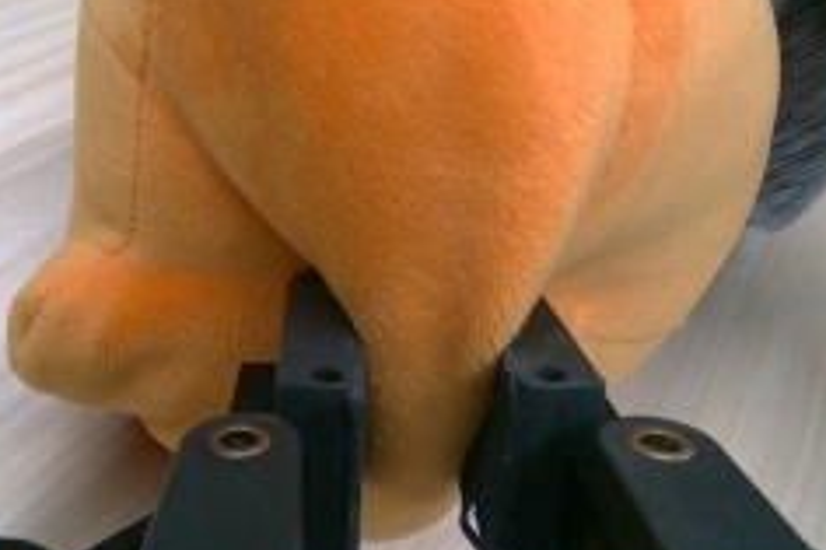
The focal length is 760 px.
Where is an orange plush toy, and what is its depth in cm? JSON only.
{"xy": [428, 64], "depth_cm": 7.5}
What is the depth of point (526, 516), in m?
0.079
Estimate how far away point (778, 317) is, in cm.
25.4
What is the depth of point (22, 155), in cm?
18.0
